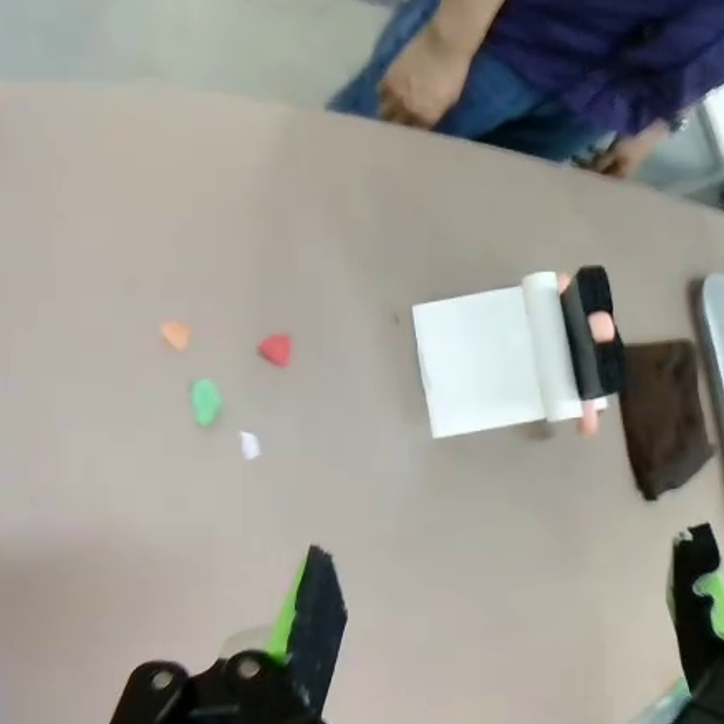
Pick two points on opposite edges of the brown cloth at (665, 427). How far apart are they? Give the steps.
Physical size ≈ 16.3 cm
Edge pixels: (651, 344), (676, 488)
Size in pixels = √((676 - 651)² + (488 - 344)²) = 146 px
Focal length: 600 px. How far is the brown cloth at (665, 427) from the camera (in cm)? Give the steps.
Distance from the camera = focal length · physical size / size in pixels = 600 · 16.3 / 146 = 67.0 cm
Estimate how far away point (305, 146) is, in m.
0.423
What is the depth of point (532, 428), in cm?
51.5
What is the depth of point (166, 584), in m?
0.303
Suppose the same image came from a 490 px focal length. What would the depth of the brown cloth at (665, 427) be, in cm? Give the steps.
Distance from the camera = focal length · physical size / size in pixels = 490 · 16.3 / 146 = 54.7 cm
